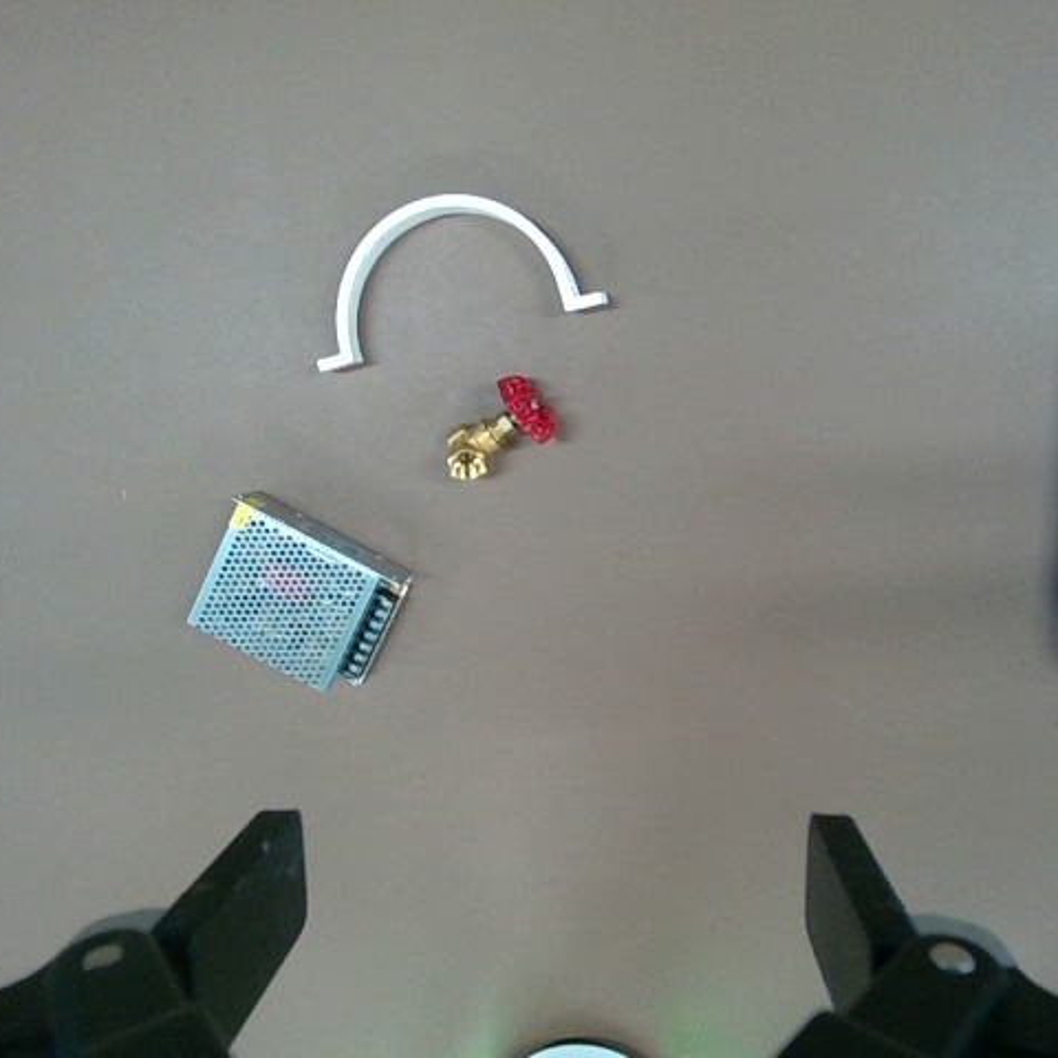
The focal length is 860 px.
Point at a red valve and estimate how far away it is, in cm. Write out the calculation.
Position in the image: (525, 406)
Opposite edges: (503, 376), (548, 439)
Apparent span = √((548 − 503)² + (439 − 376)²) = 77 px
Physical span ≈ 5.0 cm
Distance = focal length × physical span / apparent span = 860 × 5.0 / 77 = 55.8 cm
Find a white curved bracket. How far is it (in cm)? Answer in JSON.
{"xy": [413, 214], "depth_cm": 55.9}
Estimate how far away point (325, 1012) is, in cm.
69.9
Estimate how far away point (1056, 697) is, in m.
0.621
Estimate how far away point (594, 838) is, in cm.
65.9
